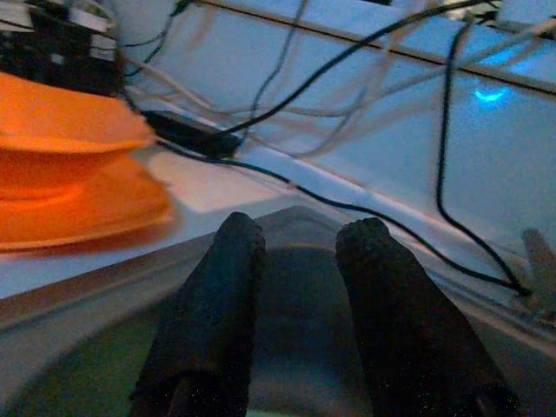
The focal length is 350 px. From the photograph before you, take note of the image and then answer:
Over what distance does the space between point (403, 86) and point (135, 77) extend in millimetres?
454

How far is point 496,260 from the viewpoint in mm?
358

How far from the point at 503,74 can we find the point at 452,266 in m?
0.201

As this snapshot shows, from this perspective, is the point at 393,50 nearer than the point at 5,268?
No

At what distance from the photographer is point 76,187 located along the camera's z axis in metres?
0.254

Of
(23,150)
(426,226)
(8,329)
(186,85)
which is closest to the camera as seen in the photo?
(8,329)

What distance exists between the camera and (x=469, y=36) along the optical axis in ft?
1.105

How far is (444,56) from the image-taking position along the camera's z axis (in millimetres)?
357

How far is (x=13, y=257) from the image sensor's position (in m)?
0.191

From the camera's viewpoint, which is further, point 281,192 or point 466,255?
point 281,192

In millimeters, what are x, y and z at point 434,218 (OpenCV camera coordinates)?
(181, 16, 409)

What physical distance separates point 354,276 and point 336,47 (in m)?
0.380

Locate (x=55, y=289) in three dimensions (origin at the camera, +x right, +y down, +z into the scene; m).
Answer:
(-0.115, 0.043, 0.179)

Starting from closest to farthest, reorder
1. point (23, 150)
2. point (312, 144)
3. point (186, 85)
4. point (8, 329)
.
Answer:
point (8, 329) → point (23, 150) → point (312, 144) → point (186, 85)

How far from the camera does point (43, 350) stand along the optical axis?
0.148 metres

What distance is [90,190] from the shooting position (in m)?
0.276

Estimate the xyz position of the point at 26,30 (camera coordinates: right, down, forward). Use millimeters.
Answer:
(-382, -264, 530)

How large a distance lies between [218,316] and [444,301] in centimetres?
4.3

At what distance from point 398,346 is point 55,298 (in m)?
0.173

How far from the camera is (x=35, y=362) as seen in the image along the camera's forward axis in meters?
0.142

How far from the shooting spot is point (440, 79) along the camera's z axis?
0.366m

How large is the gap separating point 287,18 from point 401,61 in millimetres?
151

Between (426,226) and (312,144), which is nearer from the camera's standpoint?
(426,226)
